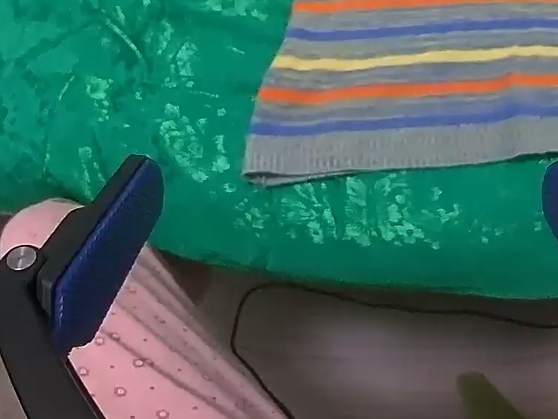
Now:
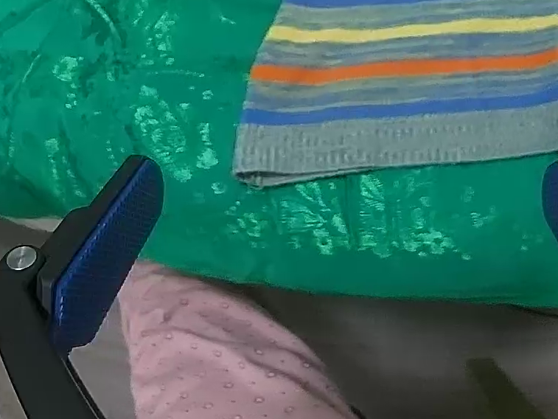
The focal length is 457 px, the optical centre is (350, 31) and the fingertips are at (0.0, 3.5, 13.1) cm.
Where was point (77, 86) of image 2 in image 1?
[109, 104]
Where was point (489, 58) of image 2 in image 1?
[456, 83]
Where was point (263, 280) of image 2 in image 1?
[264, 266]
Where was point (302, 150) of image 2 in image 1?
[300, 157]
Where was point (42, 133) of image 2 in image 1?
[76, 142]
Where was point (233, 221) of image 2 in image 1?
[241, 215]
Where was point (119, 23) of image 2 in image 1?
[145, 52]
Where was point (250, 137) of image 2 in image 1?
[257, 145]
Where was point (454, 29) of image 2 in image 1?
[427, 59]
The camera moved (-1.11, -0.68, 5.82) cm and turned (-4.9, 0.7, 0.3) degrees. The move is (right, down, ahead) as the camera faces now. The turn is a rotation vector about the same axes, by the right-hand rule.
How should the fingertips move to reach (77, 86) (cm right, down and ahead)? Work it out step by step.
Same point in image 1: (109, 104)
Lens distortion: too large to triangulate
Depth by eye ≈ 27.9 cm
Right of the camera ≈ -19.2 cm
Down from the camera ≈ 3.9 cm
From the fingertips = (right, down, depth) - fingertips = (-19.2, 3.9, 27.9) - (0.0, 3.5, 13.1) = (-19.2, 0.4, 14.8) cm
Is that point where the fingertips would close? no
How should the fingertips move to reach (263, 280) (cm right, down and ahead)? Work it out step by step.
Same point in image 1: (264, 266)
Lens distortion: large, but it mostly cancels out here
With the camera's turn undone = (264, 266) rotated by (4.9, -0.7, -0.3) degrees = (263, 219)
Shift in y = 219 - 280 = -61 px
Pixels from centre = 219 - 31 = 188 px
Depth = (focal length × move down - pixels from centre × move ahead) / shift = (457 × (-0.68) - 188 × 5.82) / (-61) = (-310.76 - 1094.16) / (-61) = -1404.92 / (-61) = 23.0 cm
Right of the camera ≈ -5.0 cm
Down from the camera ≈ 14.3 cm
From the fingertips = (right, down, depth) - fingertips = (-5.0, 14.3, 23.0) - (0.0, 3.5, 13.1) = (-5.0, 10.8, 9.9) cm
Is that point where the fingertips would close? no
